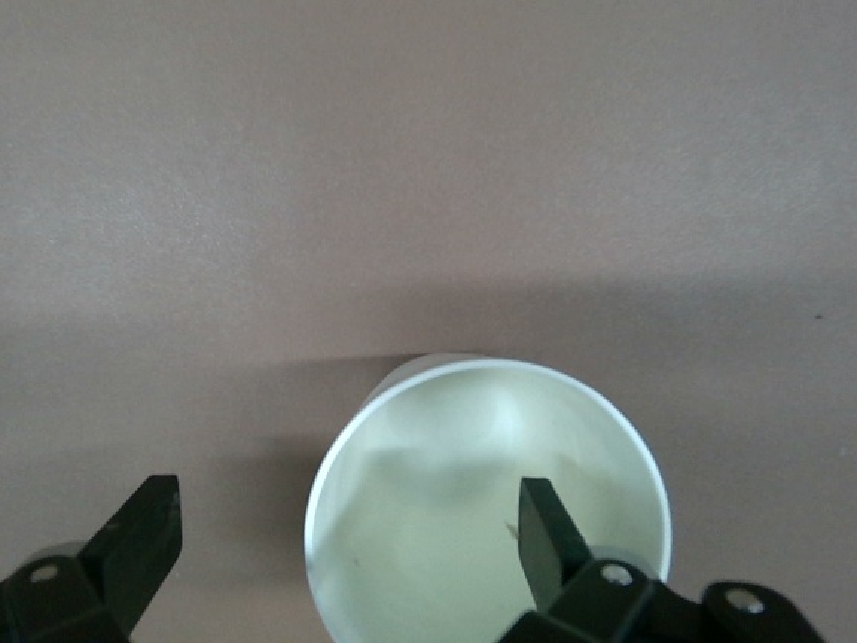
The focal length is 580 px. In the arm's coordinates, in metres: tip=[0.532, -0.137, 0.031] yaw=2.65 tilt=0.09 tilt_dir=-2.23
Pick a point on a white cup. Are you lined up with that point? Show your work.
White cup: pixel (412, 560)
Where the gripper would land: (349, 510)
Offset right in the image ≈ 0.018 m
Offset up in the image ≈ -0.019 m
Image right, in the arm's axes = (cos(yaw), sin(yaw)) = (cos(2.65), sin(2.65)) = (-0.882, 0.472)
Image up, in the arm's axes = (-sin(yaw), cos(yaw)) = (-0.472, -0.882)
Move = offset right × image right + offset up × image up = 0.018 × (-0.882, 0.472) + (-0.019) × (-0.472, -0.882) = (-0.007, 0.025) m
Target = tip + move = (0.532, -0.137) + (-0.007, 0.025) = (0.525, -0.112) m
Distance to move = √((-0.007)² + 0.025²) = 0.026 m
Lined up (within 0.02 m)? 0.026 ≥ 0.02, so no
